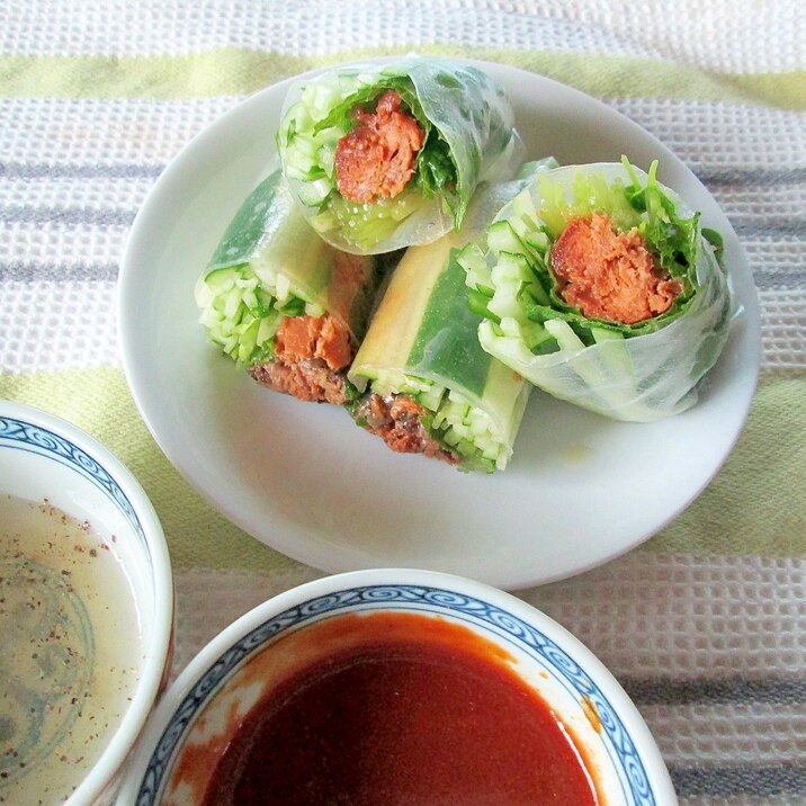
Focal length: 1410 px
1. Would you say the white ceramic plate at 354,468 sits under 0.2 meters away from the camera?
No.
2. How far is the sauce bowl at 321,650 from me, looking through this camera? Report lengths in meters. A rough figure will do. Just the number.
0.34
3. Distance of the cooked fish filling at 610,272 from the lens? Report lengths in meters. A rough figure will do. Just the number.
0.39
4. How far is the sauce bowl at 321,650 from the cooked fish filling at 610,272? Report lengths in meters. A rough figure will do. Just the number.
0.13
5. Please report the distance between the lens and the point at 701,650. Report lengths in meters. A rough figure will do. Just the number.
0.39
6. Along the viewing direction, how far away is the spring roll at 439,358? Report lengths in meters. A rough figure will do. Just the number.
0.41
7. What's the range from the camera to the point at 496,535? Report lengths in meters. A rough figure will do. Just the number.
0.40
